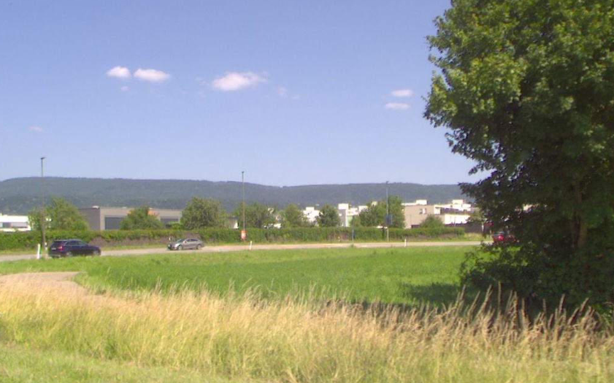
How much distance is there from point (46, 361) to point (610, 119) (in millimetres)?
9714

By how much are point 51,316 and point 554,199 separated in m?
10.3

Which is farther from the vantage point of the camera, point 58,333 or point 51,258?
point 51,258

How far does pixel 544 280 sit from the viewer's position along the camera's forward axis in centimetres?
1223

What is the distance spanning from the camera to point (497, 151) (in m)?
12.5

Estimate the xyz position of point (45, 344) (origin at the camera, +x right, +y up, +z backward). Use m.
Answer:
(-4.19, -2.36, -9.42)

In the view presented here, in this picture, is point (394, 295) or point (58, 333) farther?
point (394, 295)

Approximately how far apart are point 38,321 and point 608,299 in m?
11.0

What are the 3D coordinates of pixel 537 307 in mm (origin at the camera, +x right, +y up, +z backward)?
(4961, -2431, -12908)

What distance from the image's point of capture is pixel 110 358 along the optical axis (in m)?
8.56

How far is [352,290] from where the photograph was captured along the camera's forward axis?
2351 cm

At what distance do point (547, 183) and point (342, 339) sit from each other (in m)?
5.99

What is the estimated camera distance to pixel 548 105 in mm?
9412

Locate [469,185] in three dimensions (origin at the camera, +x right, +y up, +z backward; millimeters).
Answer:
(3467, 111, -12977)

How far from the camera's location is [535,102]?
9555 millimetres

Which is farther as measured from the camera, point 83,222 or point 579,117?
point 83,222

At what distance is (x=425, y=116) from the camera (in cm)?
1340

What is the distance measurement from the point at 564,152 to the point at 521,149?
2.85ft

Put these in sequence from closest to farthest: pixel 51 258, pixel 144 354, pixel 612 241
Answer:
1. pixel 144 354
2. pixel 612 241
3. pixel 51 258

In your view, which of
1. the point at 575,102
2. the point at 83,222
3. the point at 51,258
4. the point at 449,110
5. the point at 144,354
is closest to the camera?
the point at 144,354

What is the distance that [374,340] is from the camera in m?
7.73

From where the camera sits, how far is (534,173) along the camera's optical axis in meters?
11.6

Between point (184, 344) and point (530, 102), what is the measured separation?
646 cm
